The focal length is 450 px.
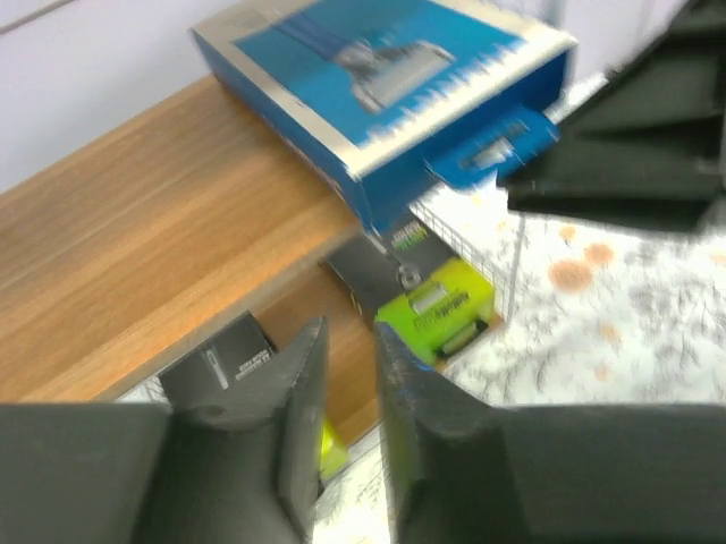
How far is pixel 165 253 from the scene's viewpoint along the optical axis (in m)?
0.22

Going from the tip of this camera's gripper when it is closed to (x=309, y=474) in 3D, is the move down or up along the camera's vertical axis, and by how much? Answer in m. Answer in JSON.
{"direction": "down", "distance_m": 0.023}

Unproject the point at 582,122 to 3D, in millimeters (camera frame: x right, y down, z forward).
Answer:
(93, -62, 180)

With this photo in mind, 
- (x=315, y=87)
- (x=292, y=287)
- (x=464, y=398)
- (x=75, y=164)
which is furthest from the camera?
(x=292, y=287)

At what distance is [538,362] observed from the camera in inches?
15.71

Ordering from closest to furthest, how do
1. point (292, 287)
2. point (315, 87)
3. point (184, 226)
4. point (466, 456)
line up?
point (466, 456) → point (315, 87) → point (184, 226) → point (292, 287)

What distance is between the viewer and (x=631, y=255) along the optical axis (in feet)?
1.44

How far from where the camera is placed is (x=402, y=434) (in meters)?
0.06

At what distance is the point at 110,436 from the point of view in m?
0.03

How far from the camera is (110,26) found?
0.36m

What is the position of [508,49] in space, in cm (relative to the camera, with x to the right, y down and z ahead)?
(6.5, -9.5, 18.4)

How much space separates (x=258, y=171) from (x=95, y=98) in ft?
0.84

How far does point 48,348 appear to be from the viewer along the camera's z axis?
0.20 metres

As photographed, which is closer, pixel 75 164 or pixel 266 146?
pixel 266 146

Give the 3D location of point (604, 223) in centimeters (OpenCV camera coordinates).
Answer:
(11.7, -2.4, 20.6)

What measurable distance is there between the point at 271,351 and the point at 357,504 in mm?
145

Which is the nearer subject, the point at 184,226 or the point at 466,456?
the point at 466,456

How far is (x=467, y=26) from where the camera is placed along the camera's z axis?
20.3cm

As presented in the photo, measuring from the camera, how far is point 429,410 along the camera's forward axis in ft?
0.24

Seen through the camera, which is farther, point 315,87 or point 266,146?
point 266,146

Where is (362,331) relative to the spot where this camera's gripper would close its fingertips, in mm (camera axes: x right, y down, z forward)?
(10, 36, 288)

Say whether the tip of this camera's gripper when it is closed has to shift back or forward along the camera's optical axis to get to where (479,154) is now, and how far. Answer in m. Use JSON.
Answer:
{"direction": "forward", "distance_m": 0.027}

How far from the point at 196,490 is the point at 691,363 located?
452 mm

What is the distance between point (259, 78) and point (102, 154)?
13.2cm

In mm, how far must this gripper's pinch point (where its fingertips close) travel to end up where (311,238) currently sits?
63

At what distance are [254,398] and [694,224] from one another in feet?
0.65
